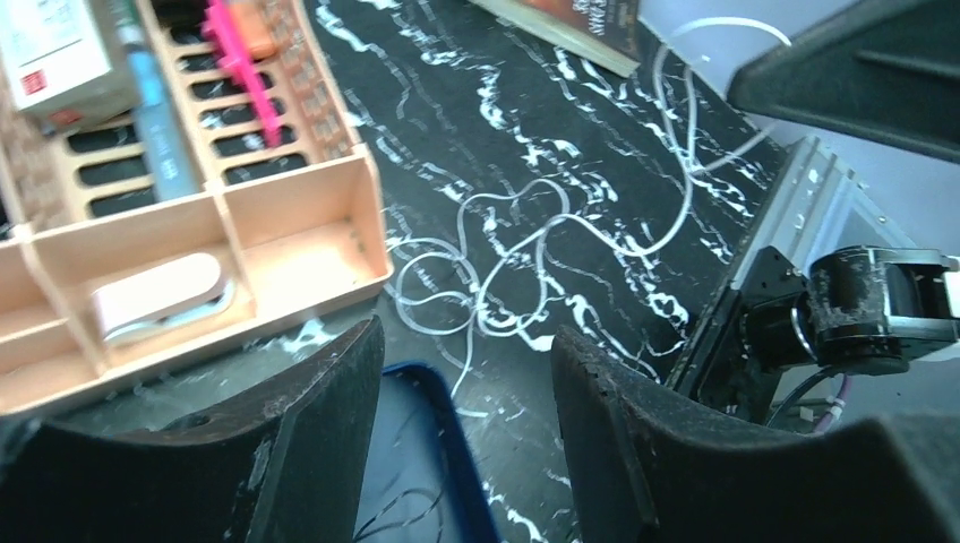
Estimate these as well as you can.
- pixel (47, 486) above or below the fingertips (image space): below
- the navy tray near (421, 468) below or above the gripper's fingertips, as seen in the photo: below
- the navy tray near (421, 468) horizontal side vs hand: left
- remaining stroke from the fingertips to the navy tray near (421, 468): 1.0 in
